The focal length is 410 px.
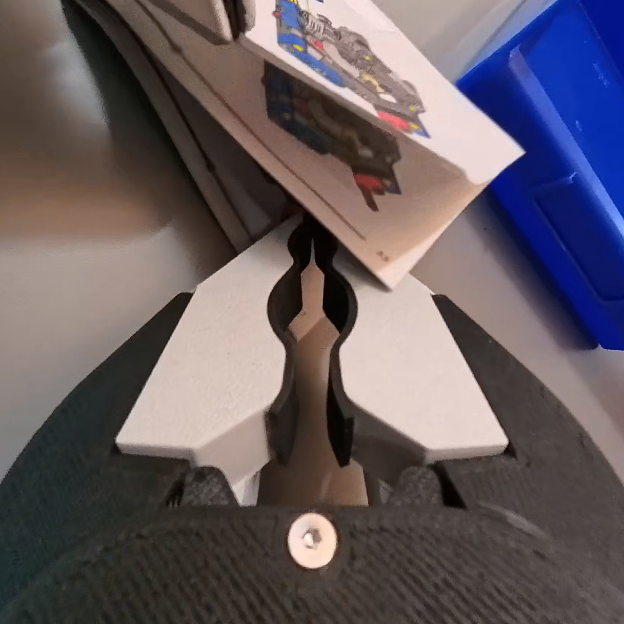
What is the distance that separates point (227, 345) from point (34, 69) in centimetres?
10.1

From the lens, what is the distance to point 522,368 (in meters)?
0.079

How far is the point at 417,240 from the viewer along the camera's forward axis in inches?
3.69

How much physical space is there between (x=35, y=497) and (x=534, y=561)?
0.213ft

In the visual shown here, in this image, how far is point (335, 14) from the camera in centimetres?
11.8

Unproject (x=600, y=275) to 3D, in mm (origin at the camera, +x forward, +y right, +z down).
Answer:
(204, 143, -21)

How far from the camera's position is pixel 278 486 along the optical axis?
141 mm

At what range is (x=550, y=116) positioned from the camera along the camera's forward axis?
0.163 meters

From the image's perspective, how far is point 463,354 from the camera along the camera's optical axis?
3.22 inches

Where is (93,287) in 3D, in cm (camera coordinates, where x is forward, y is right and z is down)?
(11.5, -6.0, -0.8)

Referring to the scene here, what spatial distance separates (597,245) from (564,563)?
0.186 metres

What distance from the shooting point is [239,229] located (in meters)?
0.137

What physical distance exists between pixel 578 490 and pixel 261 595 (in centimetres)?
4.5

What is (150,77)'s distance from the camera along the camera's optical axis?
0.119 m

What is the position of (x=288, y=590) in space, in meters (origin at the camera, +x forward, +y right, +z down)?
(0.051, -0.003, 0.030)

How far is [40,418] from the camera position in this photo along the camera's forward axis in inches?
4.23
